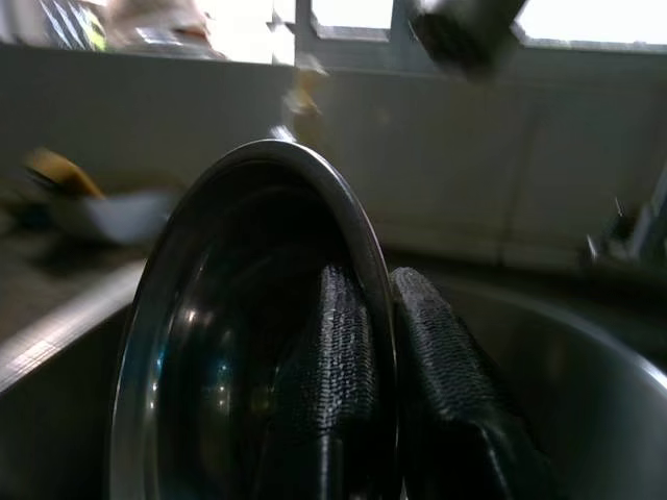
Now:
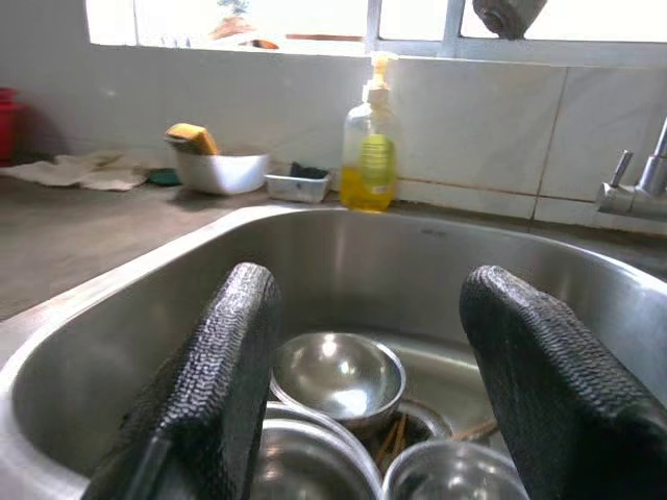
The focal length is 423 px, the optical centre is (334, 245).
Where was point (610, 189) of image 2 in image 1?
[598, 255]
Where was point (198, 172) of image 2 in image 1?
[73, 218]
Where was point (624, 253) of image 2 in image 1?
[610, 321]
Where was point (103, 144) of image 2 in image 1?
out of view
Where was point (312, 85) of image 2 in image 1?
[226, 99]
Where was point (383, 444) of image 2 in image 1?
out of view
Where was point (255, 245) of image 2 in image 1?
hidden
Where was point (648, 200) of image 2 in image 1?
[644, 268]
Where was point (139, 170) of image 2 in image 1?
[13, 204]
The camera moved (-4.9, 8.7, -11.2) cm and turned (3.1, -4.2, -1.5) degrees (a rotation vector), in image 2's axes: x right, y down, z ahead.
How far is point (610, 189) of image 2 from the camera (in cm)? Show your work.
Same point in image 1: (598, 255)
Lens distortion: small
Corrected for the turn = (598, 255) rotated by (-3.1, 4.2, 1.5) degrees = (644, 287)
Shift in y = 287 - 189 = 98 px
Pixels from centre = 287 - 245 = 42 px
Depth = (focal length · move down - pixels from centre · move ahead) / shift = (423 · 8.7 - 42 · (-11.2)) / 98 = (3680.1 - (-470.4)) / 98 = 4150.5 / 98 = 42.4 cm
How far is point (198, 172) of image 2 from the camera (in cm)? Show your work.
Same point in image 1: (73, 218)
Lens distortion: small
Corrected for the turn = (73, 218) rotated by (-3.1, 4.2, 1.5) degrees = (115, 235)
Shift in x = 115 - 198 = -83 px
Pixels from centre = 115 - 334 = -219 px
Depth = (focal length · move right - pixels from centre · move ahead) / shift = (423 · (-4.9) - (-219) · (-11.2)) / (-83) = (-2072.7 - 2452.8) / (-83) = -4525.5 / (-83) = 54.5 cm
